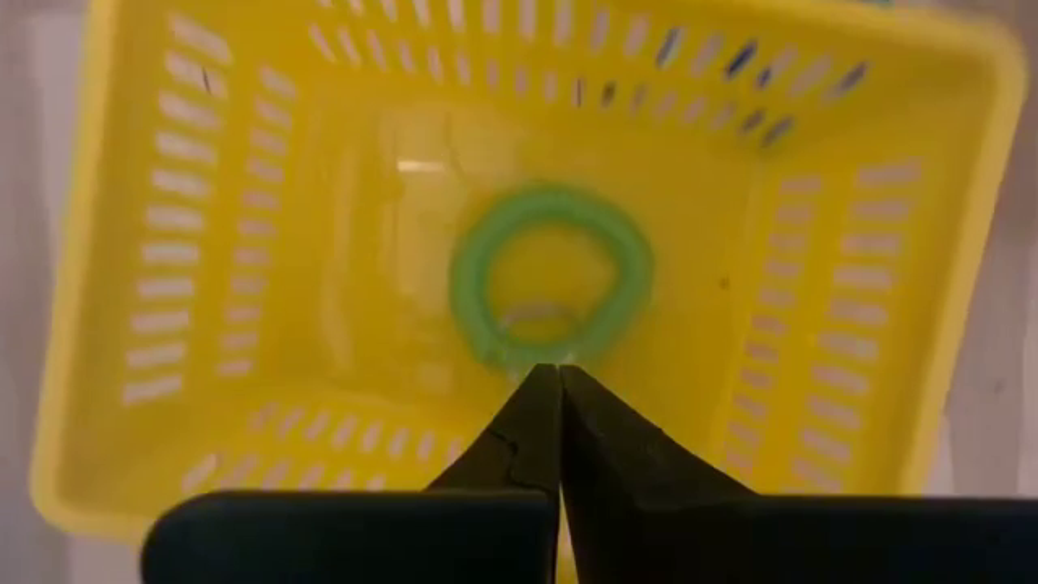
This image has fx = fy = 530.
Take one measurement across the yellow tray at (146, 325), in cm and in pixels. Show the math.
Physical span ≈ 15.7 cm
Opposite edges: (59, 270), (975, 270)
Span in pixels = 975 - 59 = 916 px
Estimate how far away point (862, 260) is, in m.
0.108
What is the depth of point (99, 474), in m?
0.097
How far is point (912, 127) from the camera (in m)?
0.100
